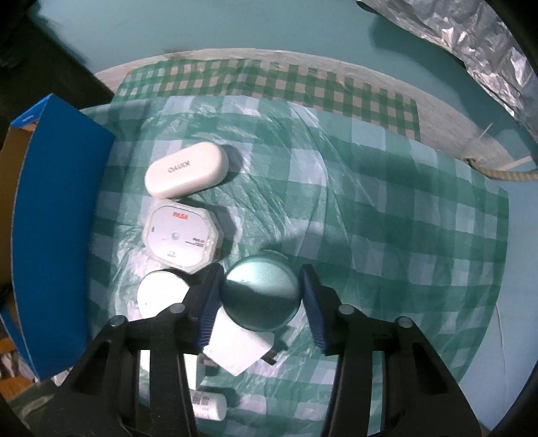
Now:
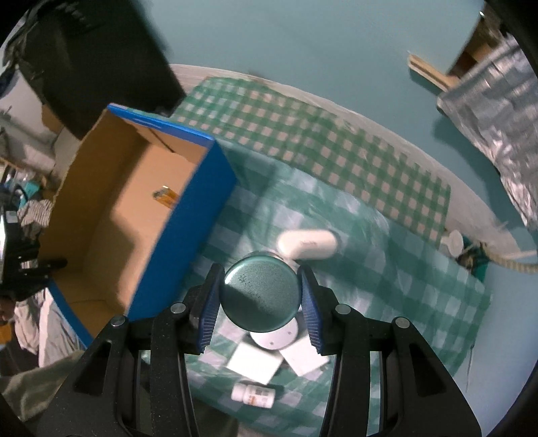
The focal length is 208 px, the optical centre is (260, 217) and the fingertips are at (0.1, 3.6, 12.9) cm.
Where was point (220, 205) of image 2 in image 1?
[100, 169]
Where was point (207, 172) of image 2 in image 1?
[48, 137]
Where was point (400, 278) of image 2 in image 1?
[363, 186]
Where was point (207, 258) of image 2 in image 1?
[99, 233]
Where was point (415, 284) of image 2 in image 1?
[395, 194]
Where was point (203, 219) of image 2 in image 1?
[74, 191]
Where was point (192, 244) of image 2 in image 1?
[72, 225]
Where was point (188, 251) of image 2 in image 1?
[70, 234]
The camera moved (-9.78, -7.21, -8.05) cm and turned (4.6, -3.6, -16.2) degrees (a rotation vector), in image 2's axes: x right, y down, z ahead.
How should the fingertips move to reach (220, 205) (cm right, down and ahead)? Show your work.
In image 1: (100, 169)
Lens distortion: too large to triangulate
Depth ≈ 27.4 cm
Right of the camera ≈ -5.4 cm
Down from the camera ≈ -1.7 cm
Offset = (right, down, depth) - fingertips = (-5.4, -1.7, 27.4) - (0.1, 3.6, 12.9) = (-5.5, -5.3, 14.5) cm
Between the fingers? no
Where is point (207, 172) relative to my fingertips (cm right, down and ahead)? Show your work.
In image 1: (48, 137)
Lens distortion: too large to triangulate
Depth ≈ 20.7 cm
Right of the camera ≈ -5.5 cm
Down from the camera ≈ -4.7 cm
Offset = (right, down, depth) - fingertips = (-5.5, -4.7, 20.7) - (0.1, 3.6, 12.9) = (-5.6, -8.3, 7.8) cm
Between the fingers? no
